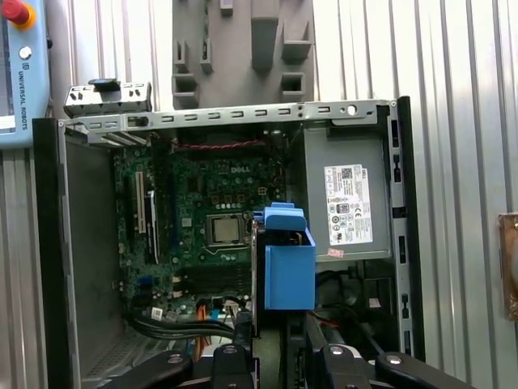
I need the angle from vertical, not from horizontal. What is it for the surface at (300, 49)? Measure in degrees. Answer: 5
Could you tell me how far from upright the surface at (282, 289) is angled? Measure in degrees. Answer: 87
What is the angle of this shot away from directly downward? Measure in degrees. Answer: 1
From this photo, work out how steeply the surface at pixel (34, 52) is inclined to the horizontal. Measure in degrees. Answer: 2
